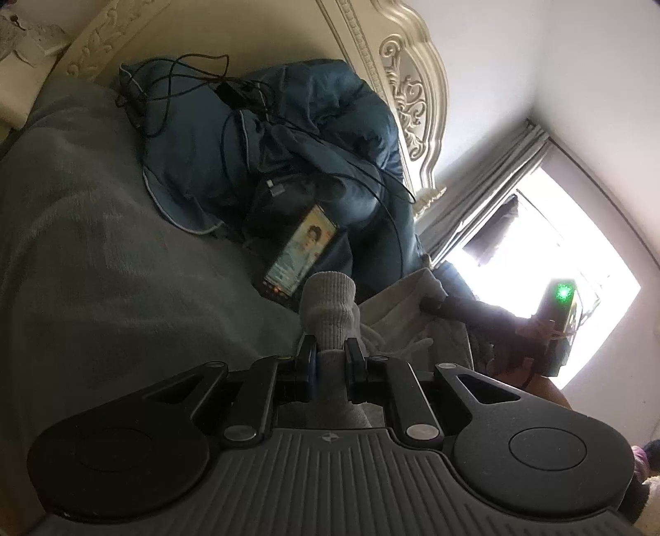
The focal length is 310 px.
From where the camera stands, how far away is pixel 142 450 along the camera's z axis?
1.96 inches

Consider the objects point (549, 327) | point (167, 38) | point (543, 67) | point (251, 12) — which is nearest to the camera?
point (549, 327)

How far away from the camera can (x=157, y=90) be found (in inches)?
12.77

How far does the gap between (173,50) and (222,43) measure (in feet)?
0.37

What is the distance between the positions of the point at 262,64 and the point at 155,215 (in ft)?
1.82

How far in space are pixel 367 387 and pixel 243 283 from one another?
0.29m

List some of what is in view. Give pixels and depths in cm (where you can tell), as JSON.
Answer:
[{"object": "grey garment", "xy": [412, 313]}, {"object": "grey curtain", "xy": [490, 198], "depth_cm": 209.1}]

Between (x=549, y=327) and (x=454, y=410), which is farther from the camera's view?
(x=549, y=327)

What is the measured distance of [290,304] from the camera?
1.533 feet

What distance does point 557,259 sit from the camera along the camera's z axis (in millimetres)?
2317

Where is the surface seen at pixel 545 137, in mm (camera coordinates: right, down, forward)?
(1853, -1174, 2048)

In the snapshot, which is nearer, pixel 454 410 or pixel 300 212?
pixel 454 410

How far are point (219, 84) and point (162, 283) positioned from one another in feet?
1.48

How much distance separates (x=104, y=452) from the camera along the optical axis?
4.5 centimetres

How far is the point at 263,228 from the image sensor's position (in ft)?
1.54

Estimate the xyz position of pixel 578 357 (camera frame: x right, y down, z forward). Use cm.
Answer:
(206.7, 73.3, 192.5)

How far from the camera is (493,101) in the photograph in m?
1.49

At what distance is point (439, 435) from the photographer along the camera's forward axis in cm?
6.1
